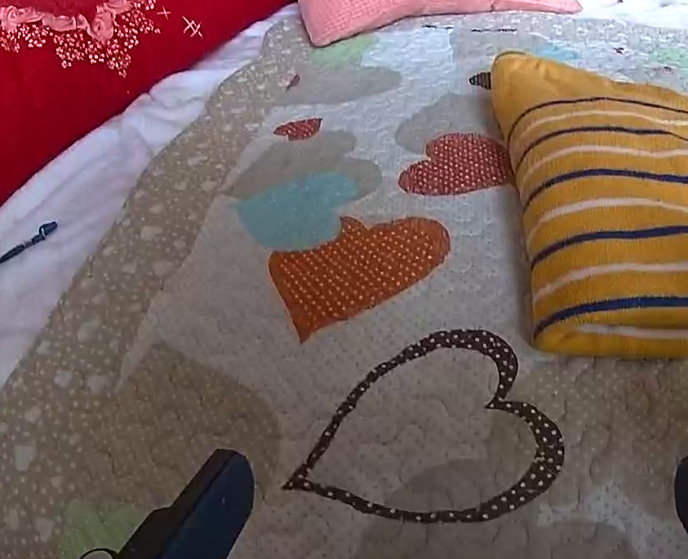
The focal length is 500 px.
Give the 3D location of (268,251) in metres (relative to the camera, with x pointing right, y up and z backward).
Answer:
(-0.050, 0.018, -0.328)

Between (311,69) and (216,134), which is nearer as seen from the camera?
(216,134)

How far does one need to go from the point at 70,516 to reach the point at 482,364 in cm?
23.3

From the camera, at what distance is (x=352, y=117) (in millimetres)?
447

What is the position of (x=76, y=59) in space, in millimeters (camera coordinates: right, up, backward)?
(-311, 240, -464)

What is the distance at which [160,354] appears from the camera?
0.922 feet

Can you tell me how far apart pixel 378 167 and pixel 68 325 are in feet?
0.833

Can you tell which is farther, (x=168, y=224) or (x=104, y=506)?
(x=168, y=224)

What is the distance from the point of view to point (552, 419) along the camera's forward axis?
0.214 metres

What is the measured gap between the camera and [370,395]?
24.1 cm

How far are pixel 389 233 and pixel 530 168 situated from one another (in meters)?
0.099

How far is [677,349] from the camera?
213 mm

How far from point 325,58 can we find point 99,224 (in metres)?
0.322

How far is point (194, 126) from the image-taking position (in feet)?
1.564

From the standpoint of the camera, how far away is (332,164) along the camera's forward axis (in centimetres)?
39.3

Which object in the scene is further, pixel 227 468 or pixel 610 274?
pixel 610 274

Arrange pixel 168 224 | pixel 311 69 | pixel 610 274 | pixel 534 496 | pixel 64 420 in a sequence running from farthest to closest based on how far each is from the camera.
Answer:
pixel 311 69, pixel 168 224, pixel 64 420, pixel 610 274, pixel 534 496

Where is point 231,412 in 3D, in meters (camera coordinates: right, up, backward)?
(-0.060, -0.067, -0.249)

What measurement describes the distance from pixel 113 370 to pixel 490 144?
0.316m

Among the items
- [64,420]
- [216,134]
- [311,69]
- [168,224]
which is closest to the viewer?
[64,420]

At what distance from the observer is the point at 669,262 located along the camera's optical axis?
212mm

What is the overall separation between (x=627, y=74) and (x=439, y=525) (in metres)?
0.488

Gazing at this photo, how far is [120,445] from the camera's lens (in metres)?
0.243
